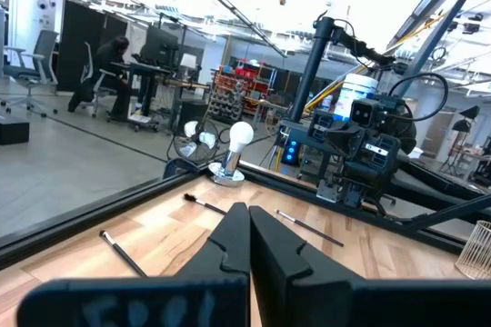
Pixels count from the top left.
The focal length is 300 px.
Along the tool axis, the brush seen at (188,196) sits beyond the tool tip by 31 cm.
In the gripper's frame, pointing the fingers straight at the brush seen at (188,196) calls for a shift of 7 cm left and 14 cm down.
